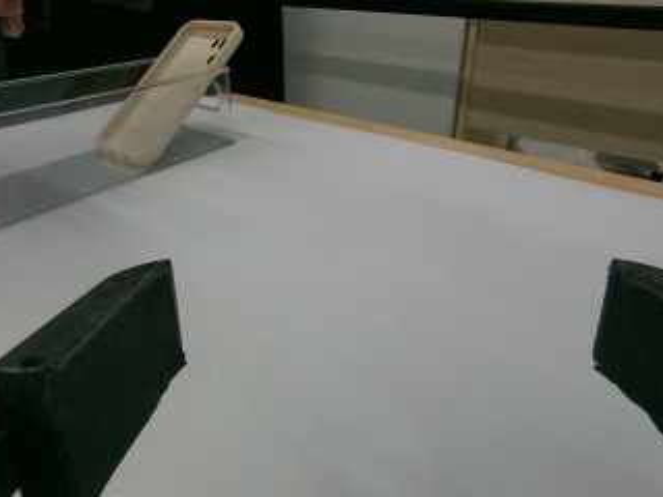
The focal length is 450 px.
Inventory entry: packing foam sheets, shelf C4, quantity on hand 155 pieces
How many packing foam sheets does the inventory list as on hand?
The inventory lists 155 pieces on hand.
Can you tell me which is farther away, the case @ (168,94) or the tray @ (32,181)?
case
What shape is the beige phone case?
It is a rectangle with rounded corners.
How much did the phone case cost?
I can't tell from the photo what the phone case cost.
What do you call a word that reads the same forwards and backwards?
It is called a palindrome.
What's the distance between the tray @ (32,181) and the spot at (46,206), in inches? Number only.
0.8
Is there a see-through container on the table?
Yes, a clear container sits at the left side of the table.
